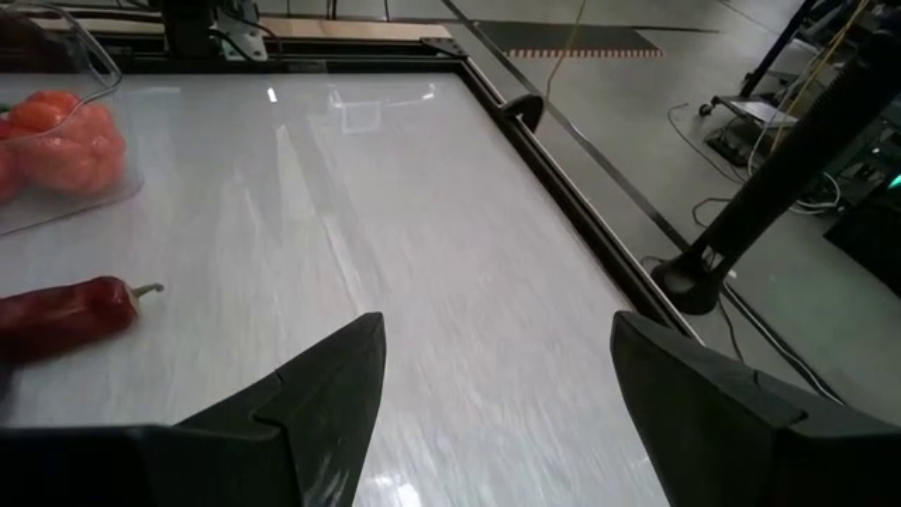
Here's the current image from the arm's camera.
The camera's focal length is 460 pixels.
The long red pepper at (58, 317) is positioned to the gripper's left.
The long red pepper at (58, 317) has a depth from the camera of 29.4 cm.
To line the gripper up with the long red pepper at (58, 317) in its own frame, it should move 27.0 cm to the left and 8.5 cm down.
